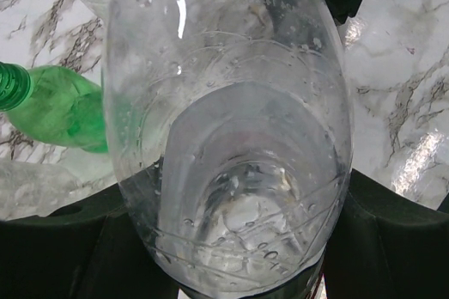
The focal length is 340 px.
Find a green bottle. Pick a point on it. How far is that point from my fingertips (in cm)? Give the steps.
Where the fingertips would meet: at (253, 148), depth ~ 14.9 cm
Green bottle: at (49, 101), depth ~ 23.4 cm
Forward = object depth - fingertip depth = 23.4 - 14.9 = 8.5 cm
Right of the fingertips ~ -14.8 cm
Down from the fingertips ~ -2.1 cm
Distance = sqrt(forward**2 + right**2 + down**2) = sqrt(8.5**2 + (-14.8)**2 + (-2.1)**2) = 17.2 cm
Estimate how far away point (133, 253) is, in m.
0.079
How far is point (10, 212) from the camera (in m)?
0.341
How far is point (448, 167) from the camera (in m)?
0.326
